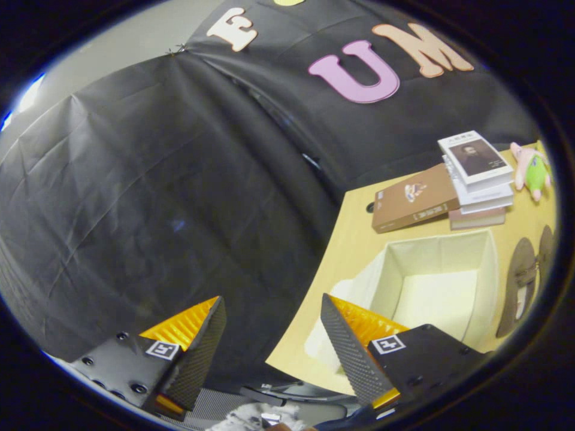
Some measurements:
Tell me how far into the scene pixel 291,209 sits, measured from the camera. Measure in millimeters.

830 millimeters, roughly.

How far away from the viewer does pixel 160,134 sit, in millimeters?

Around 506 millimeters.

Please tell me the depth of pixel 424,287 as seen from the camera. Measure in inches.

Depth: 12.5 inches.

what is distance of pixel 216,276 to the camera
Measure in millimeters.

The camera is 578 millimeters from pixel 216,276.

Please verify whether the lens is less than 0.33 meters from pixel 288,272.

no

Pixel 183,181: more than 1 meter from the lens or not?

no

